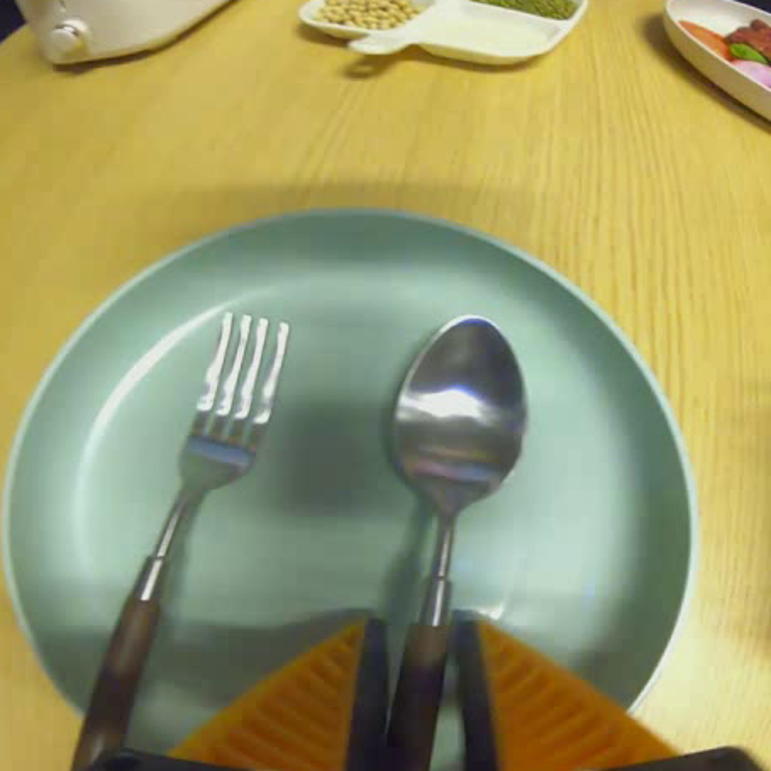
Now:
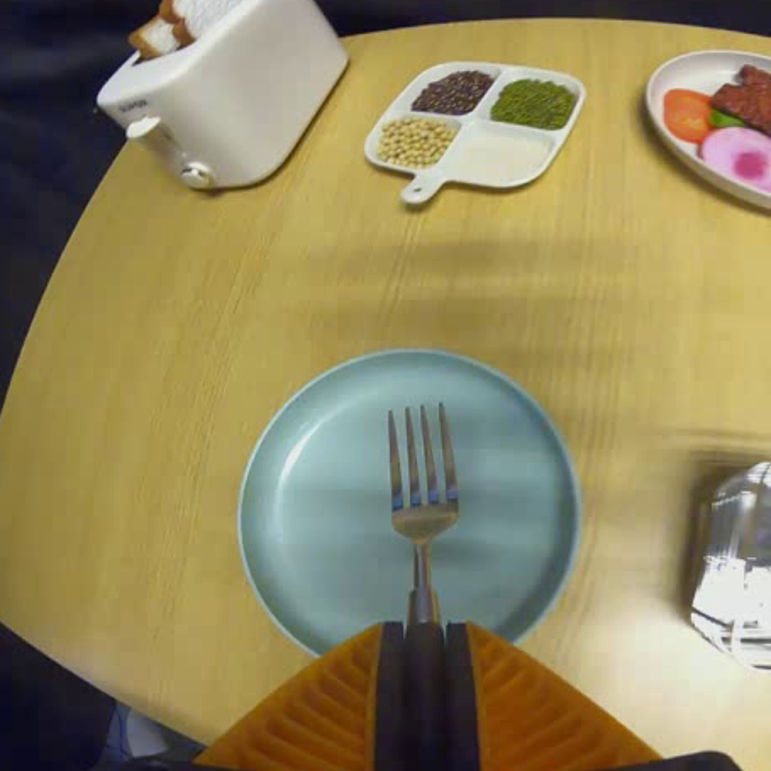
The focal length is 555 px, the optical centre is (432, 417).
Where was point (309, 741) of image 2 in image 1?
on the gripper
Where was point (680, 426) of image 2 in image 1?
[767, 378]
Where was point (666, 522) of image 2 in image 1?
[763, 514]
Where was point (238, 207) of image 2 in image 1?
[106, 80]
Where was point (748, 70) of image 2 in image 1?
[759, 24]
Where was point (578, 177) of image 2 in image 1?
[583, 71]
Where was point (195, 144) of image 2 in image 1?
out of view
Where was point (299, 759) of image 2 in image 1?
on the gripper
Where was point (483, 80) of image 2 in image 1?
out of view
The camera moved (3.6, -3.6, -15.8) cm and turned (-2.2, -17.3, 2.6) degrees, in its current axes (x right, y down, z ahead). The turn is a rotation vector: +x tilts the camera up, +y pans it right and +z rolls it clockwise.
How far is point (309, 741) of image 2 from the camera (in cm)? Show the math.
Match in image 1: it moves with the camera, so can't triangulate
Depth ~ 8.3 cm
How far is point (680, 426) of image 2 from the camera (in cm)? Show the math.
Match in image 1: (767, 378)
Lens distortion: too large to triangulate
Depth ~ 29.5 cm
